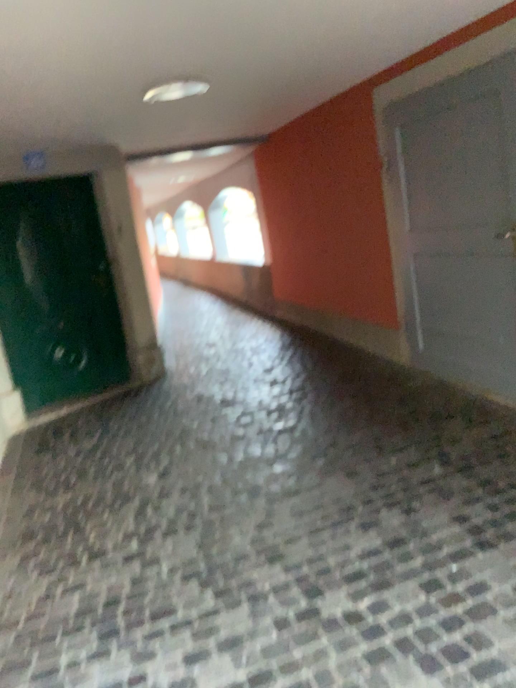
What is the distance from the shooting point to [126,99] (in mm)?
3168

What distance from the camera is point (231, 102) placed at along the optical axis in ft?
12.5

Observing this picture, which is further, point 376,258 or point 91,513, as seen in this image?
point 376,258

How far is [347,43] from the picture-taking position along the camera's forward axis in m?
3.11

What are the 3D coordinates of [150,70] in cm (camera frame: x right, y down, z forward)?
(-51, -127, 277)

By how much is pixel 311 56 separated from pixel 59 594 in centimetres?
291

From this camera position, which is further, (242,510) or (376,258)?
(376,258)

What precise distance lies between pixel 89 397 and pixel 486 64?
376cm

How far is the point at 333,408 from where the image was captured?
3912 millimetres

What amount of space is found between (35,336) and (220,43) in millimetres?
2967

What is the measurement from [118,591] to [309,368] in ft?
9.05

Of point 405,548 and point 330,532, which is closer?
point 405,548

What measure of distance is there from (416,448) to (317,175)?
275cm

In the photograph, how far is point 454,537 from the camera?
2311mm

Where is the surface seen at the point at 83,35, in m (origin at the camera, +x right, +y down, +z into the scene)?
(-0.67, -1.17, 2.25)

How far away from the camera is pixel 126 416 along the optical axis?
14.6 ft

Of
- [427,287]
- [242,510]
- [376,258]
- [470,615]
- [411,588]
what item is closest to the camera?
[470,615]

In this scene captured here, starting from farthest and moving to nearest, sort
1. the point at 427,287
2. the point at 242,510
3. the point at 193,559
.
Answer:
the point at 427,287 > the point at 242,510 > the point at 193,559

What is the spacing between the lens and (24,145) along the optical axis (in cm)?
376

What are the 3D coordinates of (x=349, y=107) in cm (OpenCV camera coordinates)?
(69, -172, 435)

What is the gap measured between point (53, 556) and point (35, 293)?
2698mm

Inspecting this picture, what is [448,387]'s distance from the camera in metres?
3.90

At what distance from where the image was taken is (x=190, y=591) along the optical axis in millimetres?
2244
